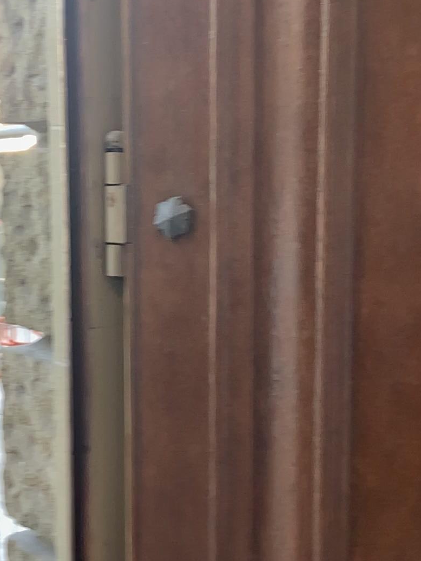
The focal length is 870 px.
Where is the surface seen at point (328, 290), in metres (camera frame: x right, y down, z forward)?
(0.16, 0.01, 1.20)

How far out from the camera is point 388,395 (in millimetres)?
1210

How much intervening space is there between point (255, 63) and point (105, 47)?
26cm

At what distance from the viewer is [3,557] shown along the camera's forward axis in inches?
88.0

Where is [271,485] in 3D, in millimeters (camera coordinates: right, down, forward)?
(90, 303, 1295)

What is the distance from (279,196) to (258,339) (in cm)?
21

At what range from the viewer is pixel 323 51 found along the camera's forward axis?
1.16 metres

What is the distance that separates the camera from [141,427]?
135cm

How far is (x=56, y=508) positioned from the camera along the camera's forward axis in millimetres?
2040

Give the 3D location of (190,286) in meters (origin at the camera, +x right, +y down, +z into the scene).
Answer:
(-0.03, 0.01, 1.30)

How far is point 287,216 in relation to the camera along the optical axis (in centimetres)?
122

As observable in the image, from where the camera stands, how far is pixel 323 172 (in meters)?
1.18

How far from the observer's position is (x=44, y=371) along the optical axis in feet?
6.72

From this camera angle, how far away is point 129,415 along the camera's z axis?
4.47 feet

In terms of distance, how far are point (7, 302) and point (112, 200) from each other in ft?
2.91
